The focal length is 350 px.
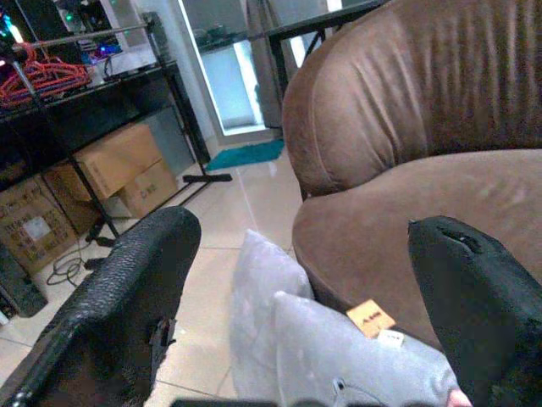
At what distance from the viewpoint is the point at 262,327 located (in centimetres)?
57.5

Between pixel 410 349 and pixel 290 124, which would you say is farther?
pixel 290 124

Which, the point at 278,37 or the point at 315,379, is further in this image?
the point at 278,37

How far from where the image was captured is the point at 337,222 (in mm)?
635

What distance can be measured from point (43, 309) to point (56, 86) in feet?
2.855

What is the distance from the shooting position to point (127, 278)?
63 millimetres

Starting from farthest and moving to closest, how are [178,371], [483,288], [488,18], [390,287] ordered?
[178,371] → [488,18] → [390,287] → [483,288]

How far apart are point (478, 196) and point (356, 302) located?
273mm

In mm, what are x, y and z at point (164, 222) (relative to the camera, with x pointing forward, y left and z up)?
(85, 27, -5)

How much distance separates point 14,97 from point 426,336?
5.150 ft

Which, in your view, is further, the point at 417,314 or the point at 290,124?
the point at 290,124

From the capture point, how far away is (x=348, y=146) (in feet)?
2.385

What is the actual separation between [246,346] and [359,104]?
0.541 m

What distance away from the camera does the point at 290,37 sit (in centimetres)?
103.9

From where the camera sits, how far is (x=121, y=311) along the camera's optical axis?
5.9 cm

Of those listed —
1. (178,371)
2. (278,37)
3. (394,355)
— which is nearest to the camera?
(394,355)

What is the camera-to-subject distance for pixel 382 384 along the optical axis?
0.385 m

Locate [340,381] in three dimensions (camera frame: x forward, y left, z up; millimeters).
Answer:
(411, -78, -213)

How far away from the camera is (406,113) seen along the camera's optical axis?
76.6cm

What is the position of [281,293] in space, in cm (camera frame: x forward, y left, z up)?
(54.0, -0.9, -14.2)

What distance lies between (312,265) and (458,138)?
1.498 feet

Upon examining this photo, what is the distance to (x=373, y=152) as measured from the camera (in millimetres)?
763

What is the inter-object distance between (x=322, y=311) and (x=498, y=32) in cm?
65.1
